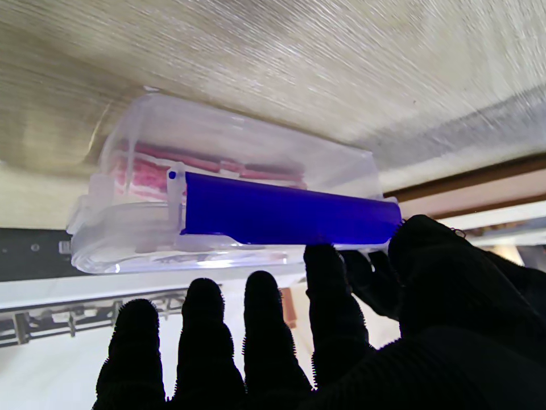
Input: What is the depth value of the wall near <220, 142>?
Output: It's about 20.2 cm away.
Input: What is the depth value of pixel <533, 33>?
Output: It's about 12.6 cm away.
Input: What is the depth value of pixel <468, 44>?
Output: It's about 13.1 cm away.
